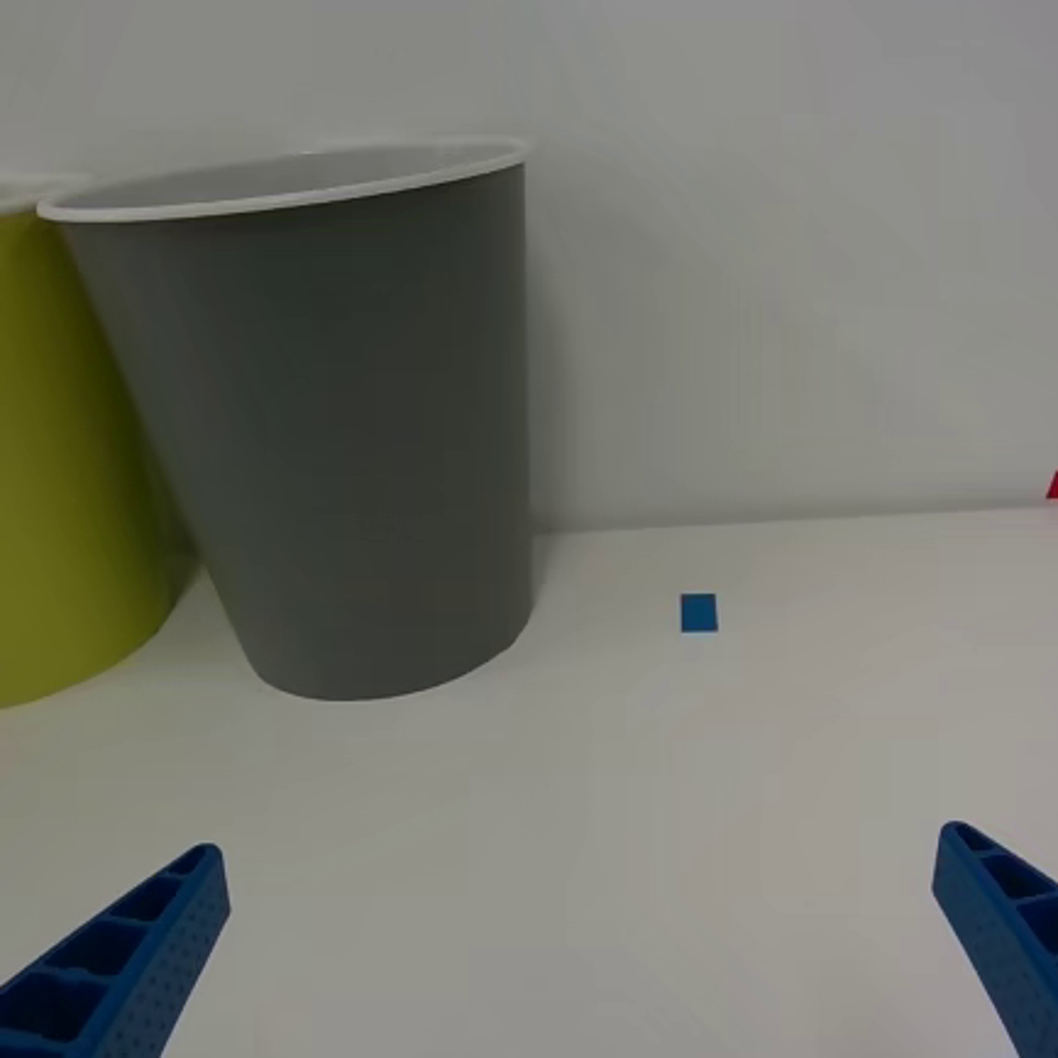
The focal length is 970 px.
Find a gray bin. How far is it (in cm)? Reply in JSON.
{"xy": [355, 438], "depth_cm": 38.7}
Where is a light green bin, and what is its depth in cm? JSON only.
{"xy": [62, 463], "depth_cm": 45.6}
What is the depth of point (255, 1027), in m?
0.31
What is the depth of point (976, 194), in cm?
50.0
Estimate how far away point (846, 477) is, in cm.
58.7
